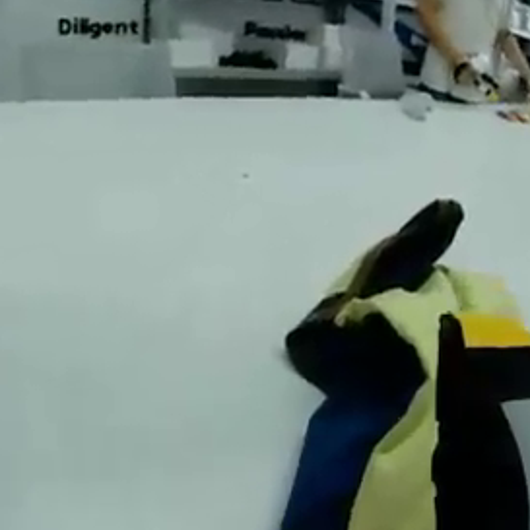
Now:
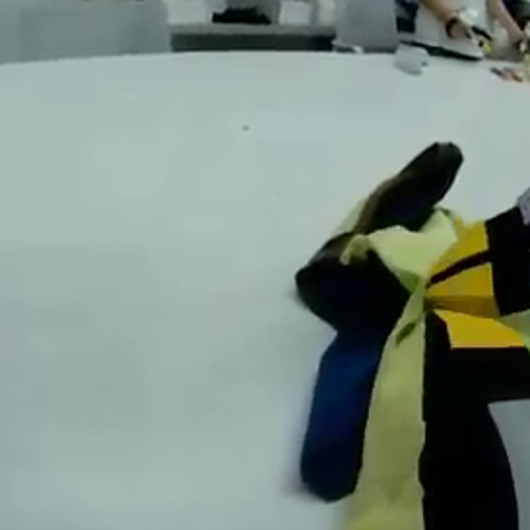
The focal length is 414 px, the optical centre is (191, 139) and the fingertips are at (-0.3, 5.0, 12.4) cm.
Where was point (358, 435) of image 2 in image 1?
[346, 503]
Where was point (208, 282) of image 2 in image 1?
[198, 339]
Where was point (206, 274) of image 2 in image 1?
[196, 331]
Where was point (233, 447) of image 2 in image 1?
[215, 506]
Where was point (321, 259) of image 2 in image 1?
[313, 320]
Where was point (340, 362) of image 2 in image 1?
[329, 425]
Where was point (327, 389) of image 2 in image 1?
[314, 452]
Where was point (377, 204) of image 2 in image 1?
[374, 264]
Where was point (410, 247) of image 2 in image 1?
[409, 310]
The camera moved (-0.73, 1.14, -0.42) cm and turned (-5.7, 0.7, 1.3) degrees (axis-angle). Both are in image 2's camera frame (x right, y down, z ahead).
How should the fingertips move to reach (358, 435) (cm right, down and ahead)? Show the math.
In image 1: (346, 503)
Lens distortion: too large to triangulate
Depth: about 14.1 cm
Right of the camera: about 7.6 cm
Down from the camera: about 13.5 cm
Offset = (right, down, depth) - fingertips = (7.6, 13.5, 14.1) - (-0.3, 5.0, 12.4) = (7.9, 8.5, 1.7) cm
Is that point where the fingertips would close? no
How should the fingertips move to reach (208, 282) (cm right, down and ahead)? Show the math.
In image 1: (198, 339)
Lens distortion: large, but it has little effect on this depth
Corrected for the turn = (198, 339) rotated by (5.7, -0.7, -1.3) degrees = (197, 290)
Parallax in x = 197 - 208 = -11 px
Pixels from centre = 197 - 191 = 6 px
Depth = (focal length * move right - pixels from centre * move ahead) / parallax = (414 * (-0.73) - 6 * (-0.42)) / (-11) = (-302.22 - (-2.52)) / (-11) = -299.7 / (-11) = 27.2 cm
Right of the camera: about 1.2 cm
Down from the camera: about 9.8 cm
Offset = (right, down, depth) - fingertips = (1.2, 9.8, 27.2) - (-0.3, 5.0, 12.4) = (1.5, 4.8, 14.8) cm
Is that point where the fingertips would close? no
